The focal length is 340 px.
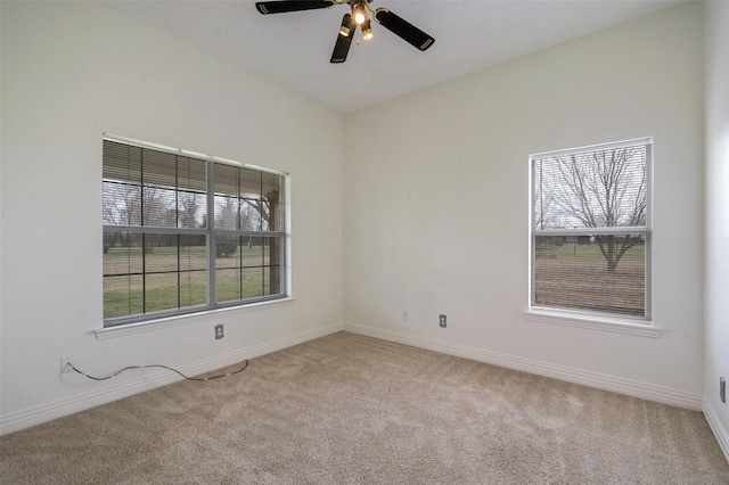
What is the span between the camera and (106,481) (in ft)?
5.49

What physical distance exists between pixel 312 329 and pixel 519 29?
3.65 meters

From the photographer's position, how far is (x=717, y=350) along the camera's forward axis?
204 centimetres

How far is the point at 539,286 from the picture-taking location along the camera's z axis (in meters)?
3.11

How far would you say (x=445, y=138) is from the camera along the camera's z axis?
141 inches

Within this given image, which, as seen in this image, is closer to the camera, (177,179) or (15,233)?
(15,233)

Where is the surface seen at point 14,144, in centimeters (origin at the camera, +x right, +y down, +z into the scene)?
(-218, -61, 209)

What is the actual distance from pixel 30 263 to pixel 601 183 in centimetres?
424

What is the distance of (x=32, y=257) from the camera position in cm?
217

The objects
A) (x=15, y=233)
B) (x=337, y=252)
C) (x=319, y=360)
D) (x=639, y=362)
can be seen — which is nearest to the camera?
(x=15, y=233)

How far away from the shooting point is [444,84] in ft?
11.7

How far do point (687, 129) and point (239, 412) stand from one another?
12.3 feet

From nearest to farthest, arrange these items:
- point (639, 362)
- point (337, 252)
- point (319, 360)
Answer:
1. point (639, 362)
2. point (319, 360)
3. point (337, 252)

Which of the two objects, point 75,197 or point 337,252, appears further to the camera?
point 337,252

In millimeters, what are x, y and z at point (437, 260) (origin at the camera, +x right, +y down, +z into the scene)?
(799, 192, 3648)

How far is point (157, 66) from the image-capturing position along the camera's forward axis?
2.75 meters

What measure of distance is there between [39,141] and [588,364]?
4.35 m

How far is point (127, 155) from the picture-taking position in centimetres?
267

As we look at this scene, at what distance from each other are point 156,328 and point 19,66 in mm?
1982

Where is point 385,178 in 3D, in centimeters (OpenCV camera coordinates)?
(26, -78, 407)

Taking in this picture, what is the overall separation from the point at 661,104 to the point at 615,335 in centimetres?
178

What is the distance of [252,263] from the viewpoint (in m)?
3.60
